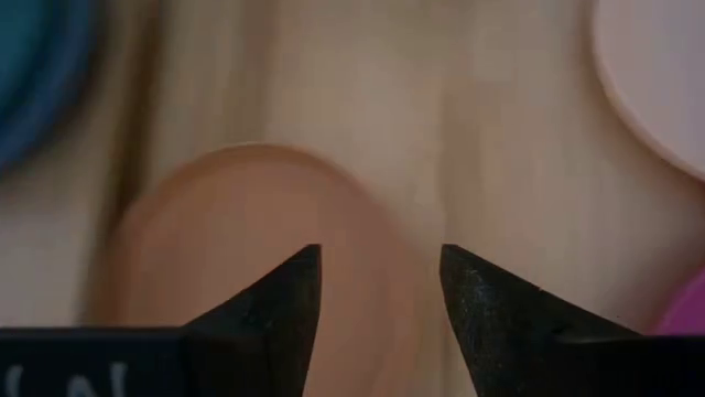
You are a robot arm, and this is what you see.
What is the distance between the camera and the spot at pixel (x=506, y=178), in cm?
19
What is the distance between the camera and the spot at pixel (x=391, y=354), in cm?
19
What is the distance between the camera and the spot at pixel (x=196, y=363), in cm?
4
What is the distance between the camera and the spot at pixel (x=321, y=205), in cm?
21
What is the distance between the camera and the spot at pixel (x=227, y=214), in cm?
22
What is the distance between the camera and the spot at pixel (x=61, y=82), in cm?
21
